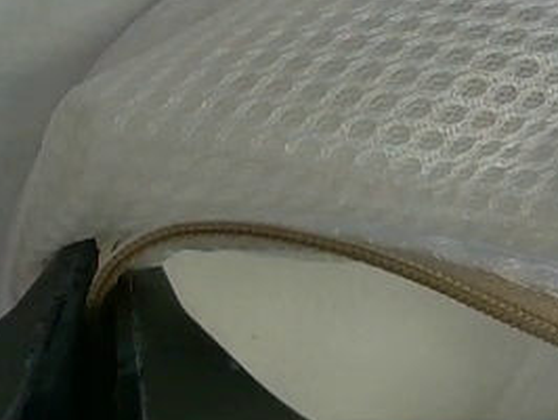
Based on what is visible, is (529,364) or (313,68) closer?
(313,68)

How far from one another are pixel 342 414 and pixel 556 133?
0.089 meters

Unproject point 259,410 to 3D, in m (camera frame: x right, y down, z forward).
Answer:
(-0.002, 0.018, 0.079)

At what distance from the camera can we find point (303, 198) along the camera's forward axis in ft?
0.521

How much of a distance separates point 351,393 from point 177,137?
0.094m

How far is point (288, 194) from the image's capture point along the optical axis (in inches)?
6.22

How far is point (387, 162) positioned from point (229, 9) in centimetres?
4.4

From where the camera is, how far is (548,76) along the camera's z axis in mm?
174

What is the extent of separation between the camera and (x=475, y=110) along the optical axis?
0.169 m

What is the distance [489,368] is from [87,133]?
141 mm

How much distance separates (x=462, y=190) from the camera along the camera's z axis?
167 millimetres

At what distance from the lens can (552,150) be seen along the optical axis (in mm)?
173

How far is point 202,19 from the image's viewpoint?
161mm

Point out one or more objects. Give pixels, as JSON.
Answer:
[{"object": "tan zipper band", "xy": [487, 299]}]

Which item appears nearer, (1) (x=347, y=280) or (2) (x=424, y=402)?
(1) (x=347, y=280)

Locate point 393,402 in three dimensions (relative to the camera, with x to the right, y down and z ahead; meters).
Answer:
(0.029, 0.049, 0.224)

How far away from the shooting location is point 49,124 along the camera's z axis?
155 mm

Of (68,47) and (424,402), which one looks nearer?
(68,47)
